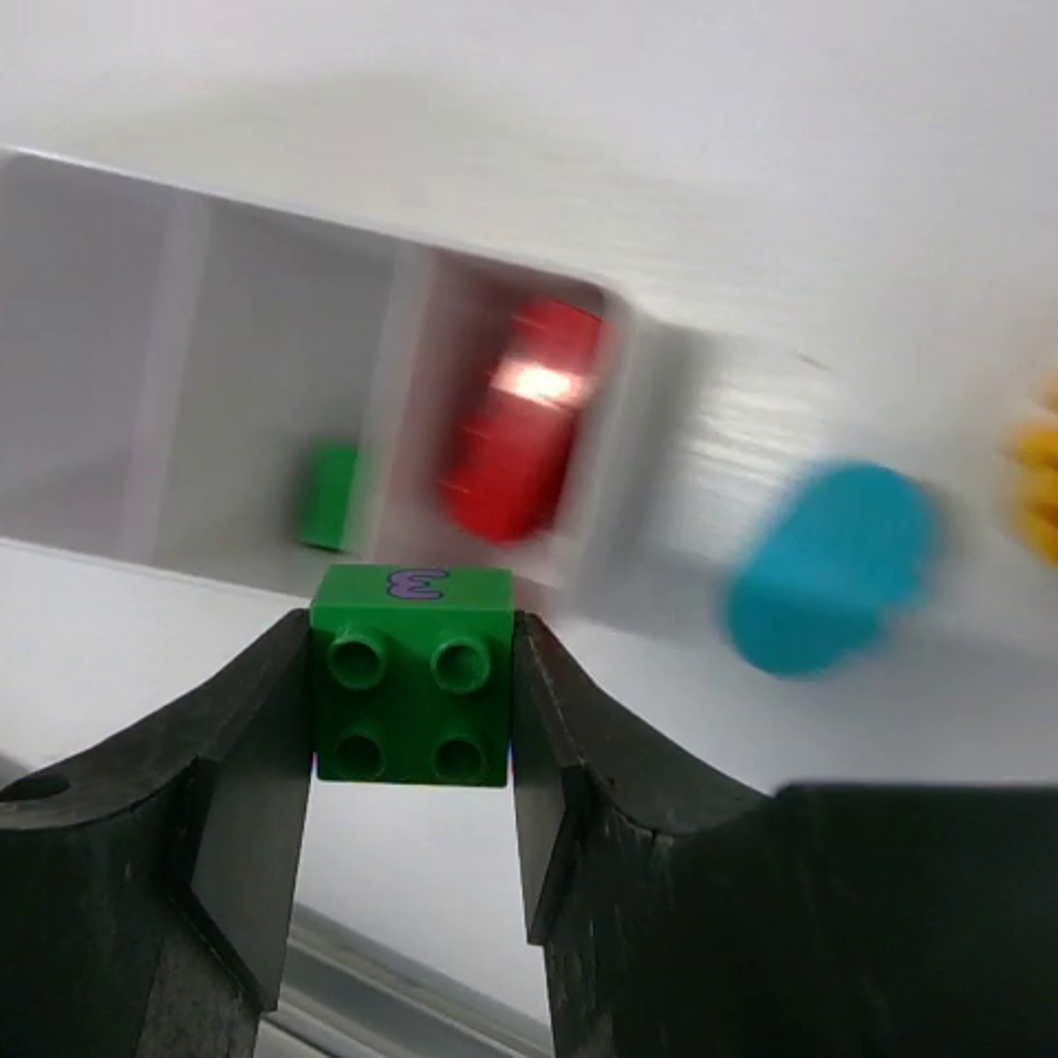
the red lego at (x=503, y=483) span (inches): 2.5
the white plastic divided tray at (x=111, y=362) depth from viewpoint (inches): 9.8
